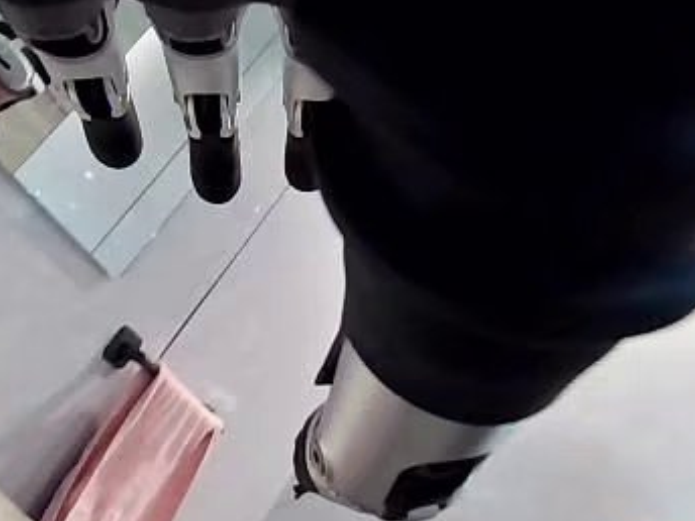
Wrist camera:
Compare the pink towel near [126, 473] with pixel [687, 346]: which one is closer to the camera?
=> pink towel near [126, 473]
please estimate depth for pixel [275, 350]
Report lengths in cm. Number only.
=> 127.2
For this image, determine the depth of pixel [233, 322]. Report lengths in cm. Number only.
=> 108.0
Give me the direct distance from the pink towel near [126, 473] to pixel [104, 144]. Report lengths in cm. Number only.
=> 88.1
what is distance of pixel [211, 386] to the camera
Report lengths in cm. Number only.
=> 107.6
